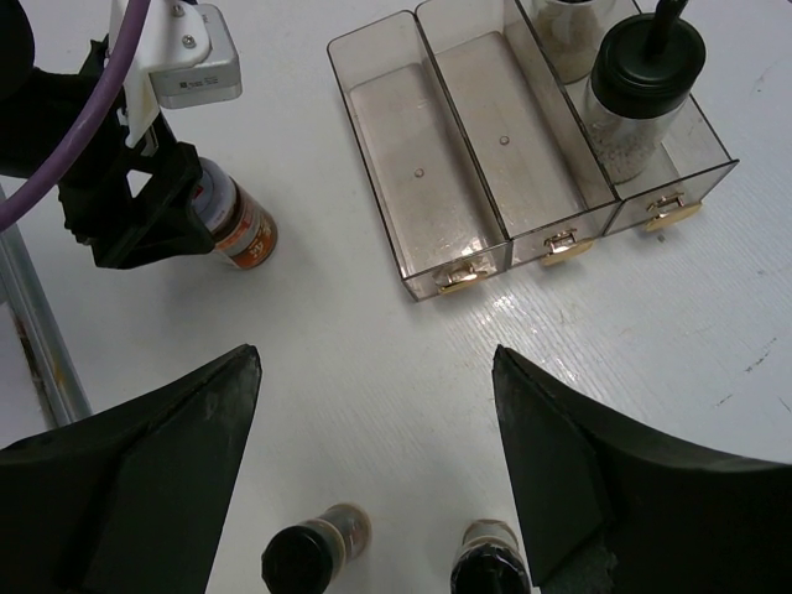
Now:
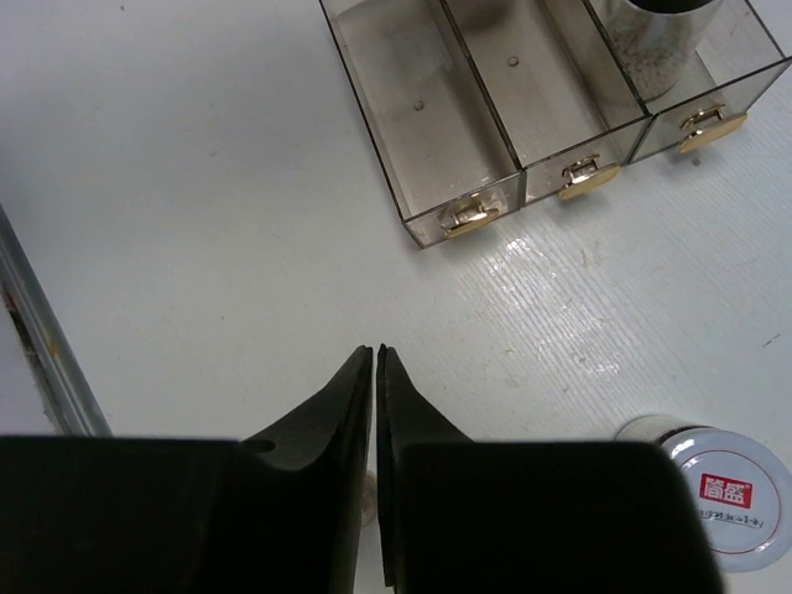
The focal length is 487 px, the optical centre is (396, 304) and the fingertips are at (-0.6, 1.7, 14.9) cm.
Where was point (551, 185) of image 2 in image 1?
[534, 251]
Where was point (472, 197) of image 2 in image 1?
[464, 261]
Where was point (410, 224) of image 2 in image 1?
[408, 281]
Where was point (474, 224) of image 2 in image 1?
[465, 283]
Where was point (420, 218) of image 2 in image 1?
[417, 277]
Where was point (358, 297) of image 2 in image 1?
[356, 343]
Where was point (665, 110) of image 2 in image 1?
[632, 197]
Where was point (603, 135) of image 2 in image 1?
[579, 214]
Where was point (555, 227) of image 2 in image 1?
[536, 288]
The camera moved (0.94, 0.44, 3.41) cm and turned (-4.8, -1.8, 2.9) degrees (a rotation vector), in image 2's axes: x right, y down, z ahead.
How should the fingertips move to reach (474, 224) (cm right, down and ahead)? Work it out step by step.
Match in image 1: (465, 283)
Lens distortion: small
With the camera's turn undone = (465, 283) rotated by (4.8, 1.8, -2.9) degrees = (479, 238)
Shift in y = 238 - 224 = 14 px
Pixels from centre = 238 - 304 = -66 px
Depth = (focal length × move down - pixels from centre × move ahead) / shift = (487 × 0.44 - (-66) × 3.41) / 14 = (214.28 - (-225.06)) / 14 = 439.34 / 14 = 31.4 cm
Right of the camera = (x - centre x) × depth / focal length = (474 - 396) × 31.4 / 487 = 5.0 cm
Down from the camera = (y - centre y) × depth / focal length = (224 - 304) × 31.4 / 487 = -5.2 cm
Offset = (right, down, depth) - fingertips = (5.0, -5.2, 31.4) - (-0.6, 1.7, 14.9) = (5.6, -6.9, 16.5) cm
Would the fingertips close on that exact spot? no
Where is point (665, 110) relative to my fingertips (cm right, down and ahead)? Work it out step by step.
Match in image 1: (632, 197)
Lens distortion: small
With the camera's turn undone = (632, 197) rotated by (4.8, 1.8, -2.9) degrees = (650, 138)
Shift in y = 138 - 110 = 28 px
Pixels from centre = 138 - 304 = -166 px
Depth = (focal length × move down - pixels from centre × move ahead) / shift = (487 × 0.44 - (-166) × 3.41) / 28 = (214.28 - (-566.06)) / 28 = 780.34 / 28 = 27.9 cm
Right of the camera ≈ 15.6 cm
Down from the camera ≈ -11.3 cm
Offset = (right, down, depth) - fingertips = (15.6, -11.3, 27.9) - (-0.6, 1.7, 14.9) = (16.2, -13.0, 13.0) cm
Would the fingertips close on that exact spot? no
